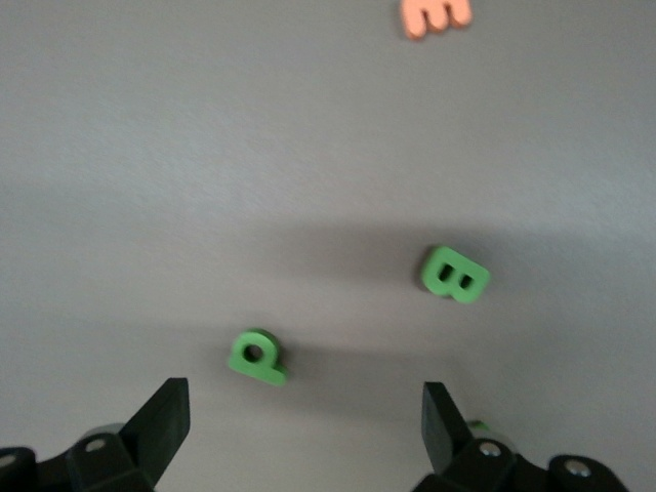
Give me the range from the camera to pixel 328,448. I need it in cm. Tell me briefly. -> From the viewpoint of this photo, pixel 328,448 is 22.5 cm away.
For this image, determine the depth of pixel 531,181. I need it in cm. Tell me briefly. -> Pixel 531,181 lies at roughly 21.1 cm from the camera.
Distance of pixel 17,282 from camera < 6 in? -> No
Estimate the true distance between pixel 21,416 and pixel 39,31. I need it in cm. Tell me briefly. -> Between pixel 21,416 and pixel 39,31, the distance is 20.8 cm.
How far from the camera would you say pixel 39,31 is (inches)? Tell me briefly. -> In camera coordinates, pixel 39,31 has a depth of 8.0 in.
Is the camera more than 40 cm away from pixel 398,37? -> No
